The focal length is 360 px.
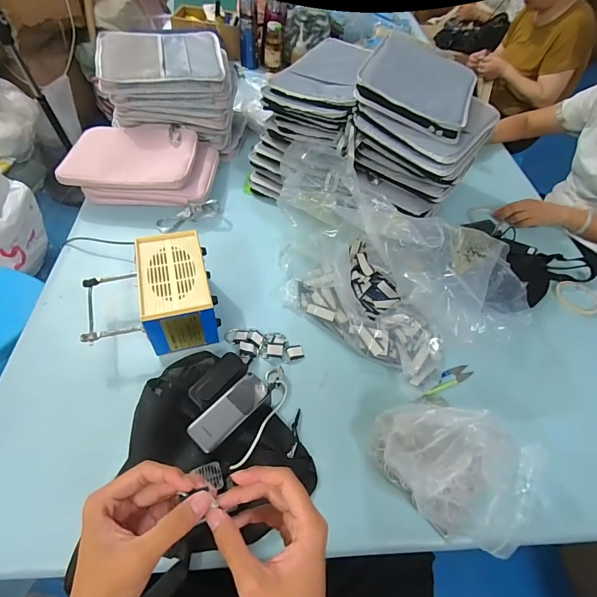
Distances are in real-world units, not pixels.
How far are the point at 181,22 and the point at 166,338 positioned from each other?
5.195 ft

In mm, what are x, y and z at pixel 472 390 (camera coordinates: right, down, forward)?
(325, 172, 670)

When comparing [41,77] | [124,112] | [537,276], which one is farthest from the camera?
[41,77]

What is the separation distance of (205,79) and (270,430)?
83.0 cm

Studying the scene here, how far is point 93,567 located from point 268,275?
57.1 centimetres

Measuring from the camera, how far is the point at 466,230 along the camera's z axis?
69.1 cm

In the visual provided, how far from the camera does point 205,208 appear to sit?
0.868 meters

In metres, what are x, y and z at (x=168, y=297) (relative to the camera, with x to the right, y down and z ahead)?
(-0.208, -0.001, 0.574)

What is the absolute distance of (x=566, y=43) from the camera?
4.441 ft

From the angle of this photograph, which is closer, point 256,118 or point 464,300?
point 464,300

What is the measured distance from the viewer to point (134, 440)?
53.7 centimetres

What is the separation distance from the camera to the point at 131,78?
0.835 metres

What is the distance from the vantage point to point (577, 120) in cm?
111.8

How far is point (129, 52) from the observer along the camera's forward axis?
89.5cm

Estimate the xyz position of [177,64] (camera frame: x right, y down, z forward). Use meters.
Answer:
(-0.302, -0.583, 0.892)

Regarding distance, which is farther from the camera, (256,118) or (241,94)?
(241,94)

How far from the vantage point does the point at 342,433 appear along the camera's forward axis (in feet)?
1.890

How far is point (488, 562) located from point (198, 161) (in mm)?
1474

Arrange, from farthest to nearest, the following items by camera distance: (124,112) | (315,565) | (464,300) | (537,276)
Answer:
(124,112) → (537,276) → (464,300) → (315,565)

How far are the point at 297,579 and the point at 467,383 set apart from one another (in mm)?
506

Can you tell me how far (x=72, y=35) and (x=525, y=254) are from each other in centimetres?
266.1

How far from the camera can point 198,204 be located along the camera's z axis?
0.839 m

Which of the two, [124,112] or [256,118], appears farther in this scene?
[256,118]
